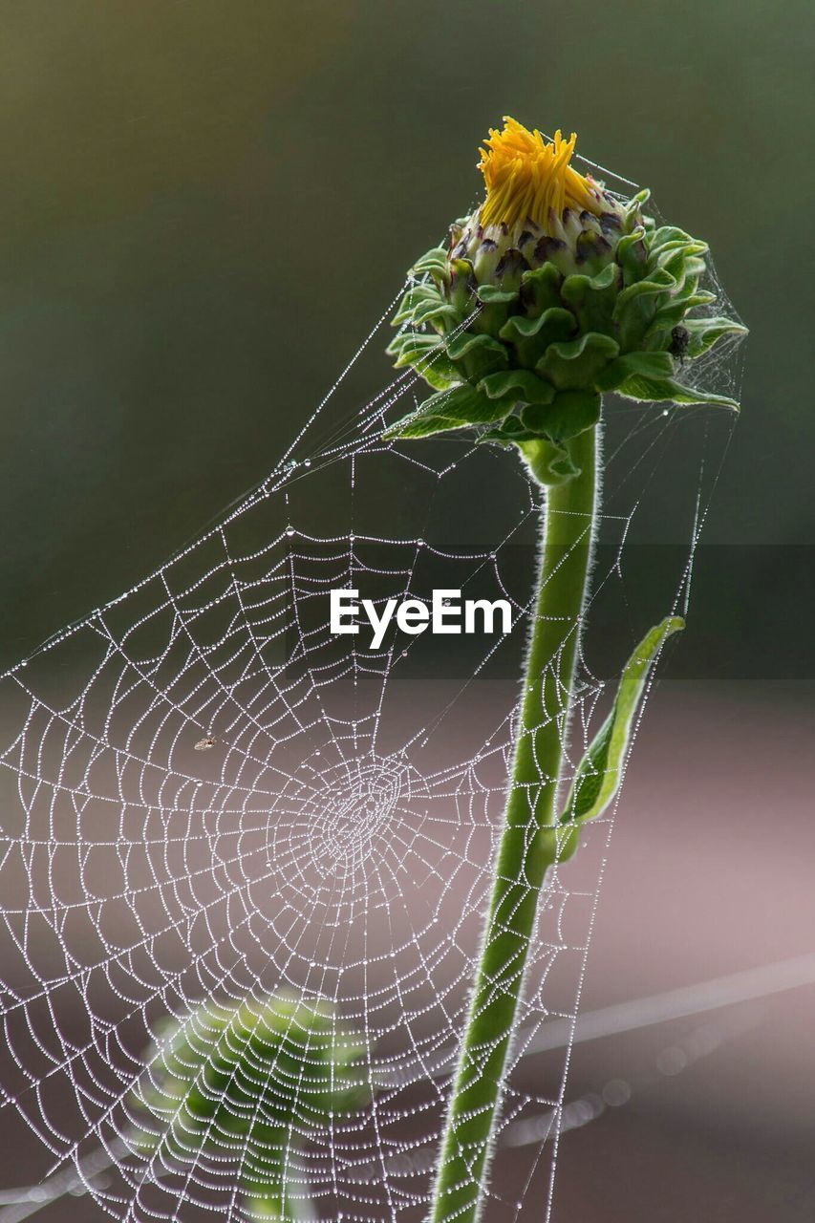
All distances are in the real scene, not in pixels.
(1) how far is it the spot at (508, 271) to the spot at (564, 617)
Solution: Approx. 0.031 m
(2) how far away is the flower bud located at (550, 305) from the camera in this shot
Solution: Approx. 0.154 m
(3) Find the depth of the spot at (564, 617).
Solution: Approx. 0.150 m
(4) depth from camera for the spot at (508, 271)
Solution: Approx. 0.154 m
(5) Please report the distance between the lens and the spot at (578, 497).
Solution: Approx. 0.153 m
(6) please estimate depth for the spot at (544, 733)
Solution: Approx. 0.148 m
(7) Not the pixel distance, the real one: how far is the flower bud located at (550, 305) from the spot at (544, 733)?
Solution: Approx. 0.037 m
